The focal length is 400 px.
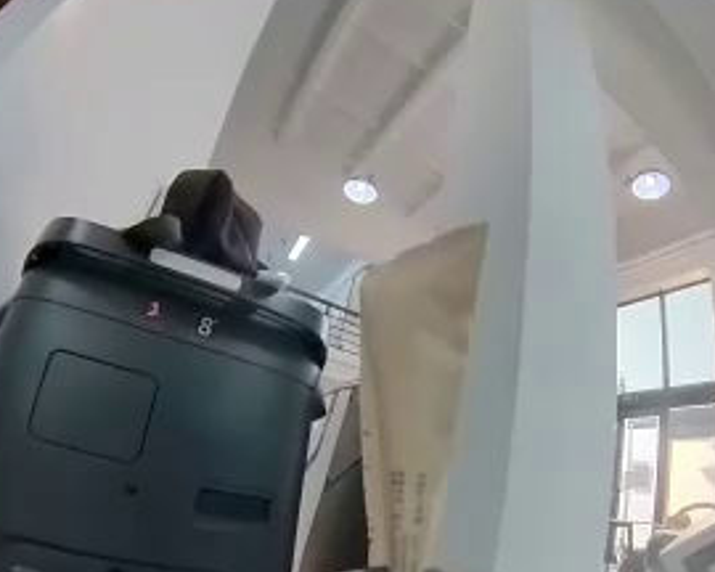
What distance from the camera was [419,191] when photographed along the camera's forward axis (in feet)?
22.66

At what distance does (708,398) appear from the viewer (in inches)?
157.13

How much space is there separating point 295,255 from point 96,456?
667.9 centimetres

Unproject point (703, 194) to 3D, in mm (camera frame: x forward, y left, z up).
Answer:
(1607, -1684, 553)

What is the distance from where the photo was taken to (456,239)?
0.12 meters

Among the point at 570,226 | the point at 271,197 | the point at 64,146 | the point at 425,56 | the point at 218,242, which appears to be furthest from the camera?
the point at 271,197

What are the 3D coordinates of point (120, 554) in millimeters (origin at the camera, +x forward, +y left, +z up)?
(412, 326, -332)

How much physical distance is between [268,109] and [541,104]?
6.02m

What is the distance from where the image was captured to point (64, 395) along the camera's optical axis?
461mm

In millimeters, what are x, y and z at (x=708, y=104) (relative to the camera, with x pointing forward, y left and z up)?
(1439, -1560, 944)

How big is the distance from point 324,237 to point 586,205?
6219mm

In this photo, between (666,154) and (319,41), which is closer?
(666,154)

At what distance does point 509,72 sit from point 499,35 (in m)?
0.20

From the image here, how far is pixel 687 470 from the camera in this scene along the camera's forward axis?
12.578 ft

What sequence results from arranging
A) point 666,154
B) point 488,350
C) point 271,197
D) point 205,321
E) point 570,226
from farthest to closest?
1. point 271,197
2. point 666,154
3. point 205,321
4. point 570,226
5. point 488,350

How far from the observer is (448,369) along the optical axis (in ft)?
0.34

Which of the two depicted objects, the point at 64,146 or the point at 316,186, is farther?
the point at 316,186

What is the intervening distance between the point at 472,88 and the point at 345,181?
6.00 metres

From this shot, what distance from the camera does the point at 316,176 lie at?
21.775ft

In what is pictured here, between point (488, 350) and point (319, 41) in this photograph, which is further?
point (319, 41)

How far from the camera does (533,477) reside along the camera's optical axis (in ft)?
1.17

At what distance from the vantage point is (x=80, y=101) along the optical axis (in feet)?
2.56

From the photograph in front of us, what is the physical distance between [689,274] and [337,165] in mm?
5700
